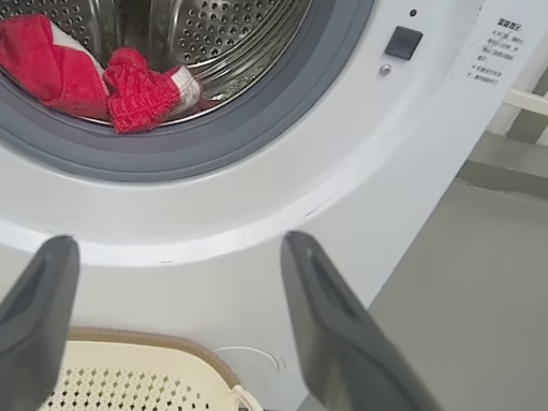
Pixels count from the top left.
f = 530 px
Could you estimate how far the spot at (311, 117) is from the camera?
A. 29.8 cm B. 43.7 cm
B. 43.7 cm
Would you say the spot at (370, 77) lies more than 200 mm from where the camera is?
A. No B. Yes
B. Yes
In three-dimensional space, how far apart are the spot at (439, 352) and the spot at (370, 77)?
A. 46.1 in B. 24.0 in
B. 24.0 in
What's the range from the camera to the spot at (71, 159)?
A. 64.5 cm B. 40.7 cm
B. 40.7 cm
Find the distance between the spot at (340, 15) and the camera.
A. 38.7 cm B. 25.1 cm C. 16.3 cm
A. 38.7 cm
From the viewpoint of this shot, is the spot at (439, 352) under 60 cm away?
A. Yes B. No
B. No
